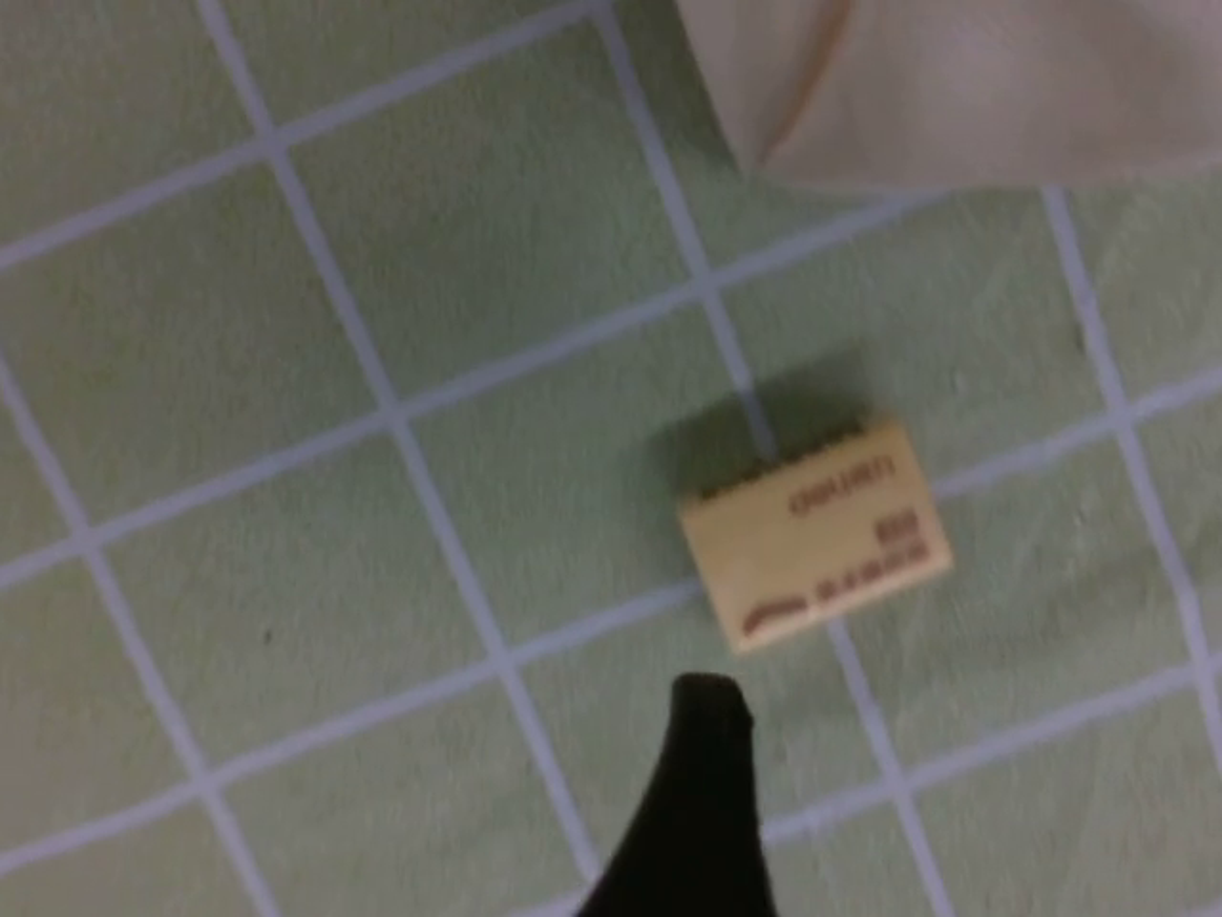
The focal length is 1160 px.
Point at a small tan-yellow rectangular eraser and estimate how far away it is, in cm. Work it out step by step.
Pixel: (808, 543)
Edges: (704, 582), (928, 489)
Size in pixels = √((928 − 704)² + (582 − 489)²) = 243 px
Physical size ≈ 3.5 cm
Distance from the camera = focal length × physical size / size in pixels = 1160 × 3.5 / 243 = 16.7 cm
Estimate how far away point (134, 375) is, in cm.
16.7
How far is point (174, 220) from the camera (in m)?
0.16
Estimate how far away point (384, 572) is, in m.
0.17
